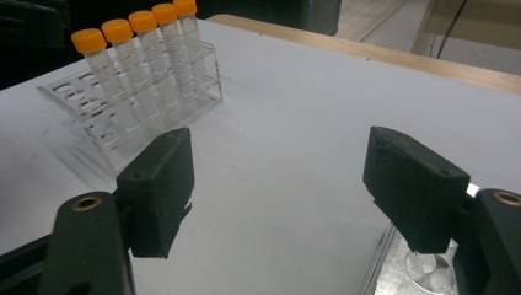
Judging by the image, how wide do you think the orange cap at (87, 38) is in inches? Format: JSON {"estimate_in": 0.8}
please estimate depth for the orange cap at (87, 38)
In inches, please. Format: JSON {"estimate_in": 7.7}
